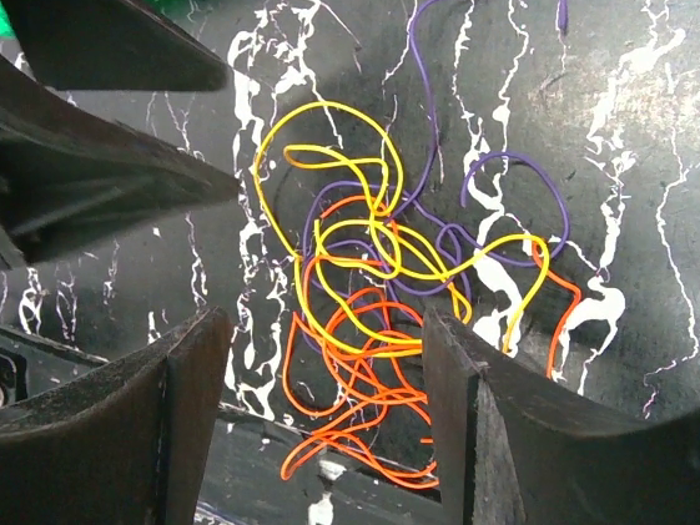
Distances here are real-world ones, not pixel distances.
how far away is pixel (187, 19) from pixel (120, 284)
about 0.17 m
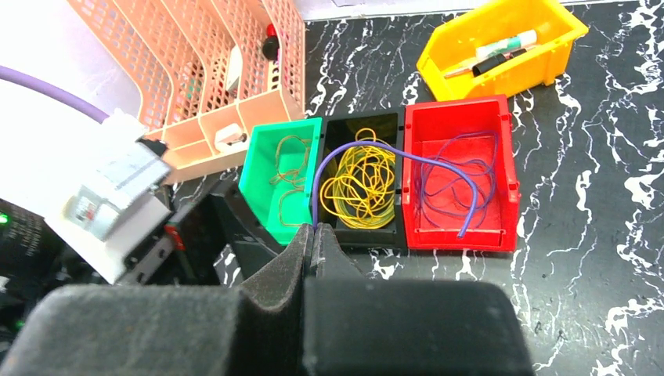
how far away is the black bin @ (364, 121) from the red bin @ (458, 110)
about 0.12 m
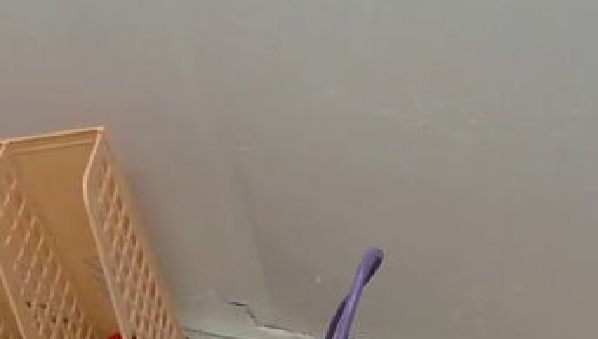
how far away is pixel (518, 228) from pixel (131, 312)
about 0.34 m
